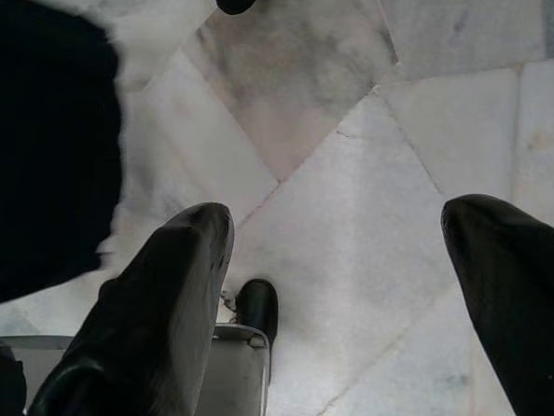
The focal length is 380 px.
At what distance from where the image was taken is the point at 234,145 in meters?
0.631

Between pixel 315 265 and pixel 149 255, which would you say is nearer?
pixel 149 255

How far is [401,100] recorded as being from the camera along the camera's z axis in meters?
0.610

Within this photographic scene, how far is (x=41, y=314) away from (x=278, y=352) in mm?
430

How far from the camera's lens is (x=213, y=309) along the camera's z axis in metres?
0.082

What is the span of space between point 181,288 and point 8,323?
0.813 meters

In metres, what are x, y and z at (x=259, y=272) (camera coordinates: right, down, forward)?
(-0.030, 0.112, 0.649)

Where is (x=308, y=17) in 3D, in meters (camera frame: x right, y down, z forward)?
(0.051, -0.312, 0.608)

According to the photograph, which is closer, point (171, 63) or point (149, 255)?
point (149, 255)

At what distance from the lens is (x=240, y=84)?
62.4 cm

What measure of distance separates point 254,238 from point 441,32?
1.498ft

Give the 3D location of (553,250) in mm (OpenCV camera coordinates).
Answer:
(50, 8, 67)

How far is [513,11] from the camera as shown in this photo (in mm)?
589

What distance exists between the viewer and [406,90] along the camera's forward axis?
60.9 cm

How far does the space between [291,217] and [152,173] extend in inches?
9.79

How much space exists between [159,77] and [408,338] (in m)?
0.613

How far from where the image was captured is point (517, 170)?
2.010 feet

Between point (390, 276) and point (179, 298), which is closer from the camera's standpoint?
point (179, 298)

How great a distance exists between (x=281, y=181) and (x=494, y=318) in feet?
1.836

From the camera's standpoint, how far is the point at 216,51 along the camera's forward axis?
0.623 metres

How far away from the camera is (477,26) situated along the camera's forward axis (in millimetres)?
594
